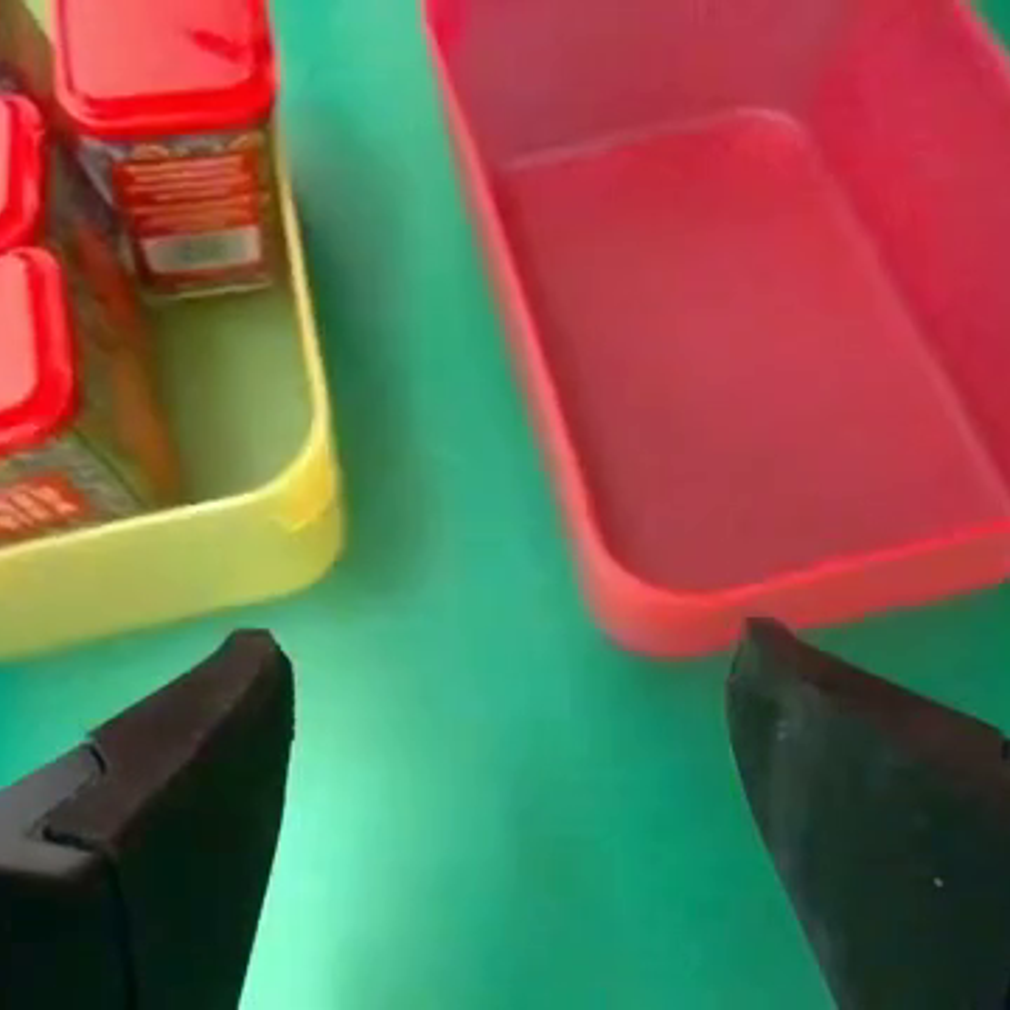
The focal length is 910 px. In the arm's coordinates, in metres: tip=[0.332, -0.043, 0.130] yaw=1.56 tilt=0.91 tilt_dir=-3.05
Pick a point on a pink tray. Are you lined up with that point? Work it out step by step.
Pink tray: pixel (837, 310)
Where the gripper would land if lowered straight down: (536, 868)
Gap right in the picture ~ 0.096 m
Gap up in the picture ~ 0.149 m
Picture right, in the arm's axes = (cos(yaw), sin(yaw)) = (cos(1.56), sin(1.56)) = (0.011, 1.000)
Picture up, in the arm's axes = (-sin(yaw), cos(yaw)) = (-1.000, 0.011)
Move = gap right * picture right + gap up * picture up = 0.096 * (0.011, 1.000) + 0.149 * (-1.000, 0.011) = (-0.148, 0.098) m
New position = tip + move = (0.332, -0.043) + (-0.148, 0.098) = (0.184, 0.055) m
Length of the move = sqrt((-0.148)**2 + 0.098**2) = 0.178 m
Lined up (within 0.02 m)? 0.178 >= 0.02, so no
